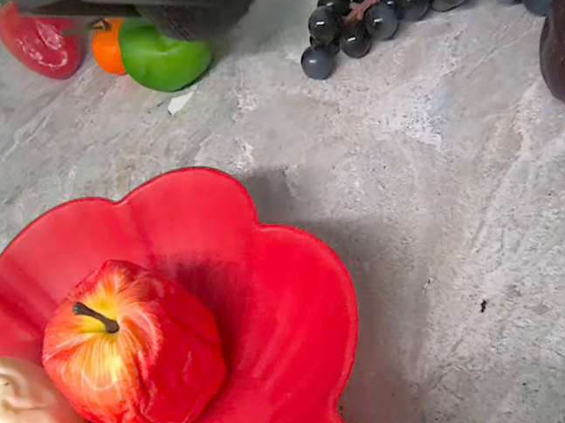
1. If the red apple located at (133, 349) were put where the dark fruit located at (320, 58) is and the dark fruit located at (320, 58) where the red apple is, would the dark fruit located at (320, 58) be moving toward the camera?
yes
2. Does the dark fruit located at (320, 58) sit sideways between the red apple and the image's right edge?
yes
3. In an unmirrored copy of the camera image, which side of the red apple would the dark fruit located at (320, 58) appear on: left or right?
right
